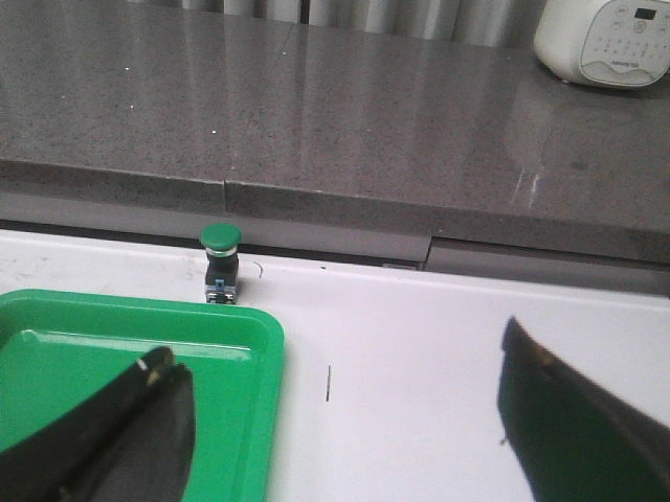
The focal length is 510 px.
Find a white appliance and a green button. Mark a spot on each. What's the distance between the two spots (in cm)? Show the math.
White appliance: at (594, 42), depth ~ 80.0 cm
Green button: at (220, 235), depth ~ 48.2 cm
Gap across the image ~ 58.9 cm
Depth gap = 80.0 - 48.2 = 31.8 cm
Distance = sqrt(gap across the image**2 + depth gap**2) = sqrt(58.9**2 + 31.8**2) = 66.9 cm
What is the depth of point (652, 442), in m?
0.07
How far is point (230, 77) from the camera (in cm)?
76.2
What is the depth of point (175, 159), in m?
0.55
